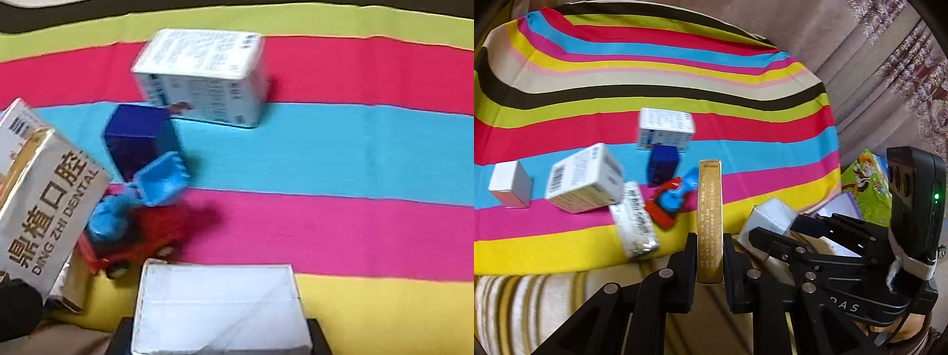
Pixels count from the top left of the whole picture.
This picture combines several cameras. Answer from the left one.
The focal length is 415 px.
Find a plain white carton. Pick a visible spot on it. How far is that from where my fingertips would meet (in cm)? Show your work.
Where the fingertips would meet: at (223, 334), depth: about 12.9 cm
Plain white carton: at (219, 341), depth: about 9.3 cm
Ahead = object depth - fingertip depth = 9.3 - 12.9 = -3.6 cm
Right of the fingertips: about -0.1 cm
Down from the fingertips: about -0.8 cm
Straight-line distance = sqrt(ahead^2 + right^2 + down^2) = sqrt((-3.6)^2 + (-0.1)^2 + (-0.8)^2) = 3.7 cm
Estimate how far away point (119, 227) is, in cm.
17.3
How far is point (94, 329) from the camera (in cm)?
19.4
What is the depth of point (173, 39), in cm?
22.1
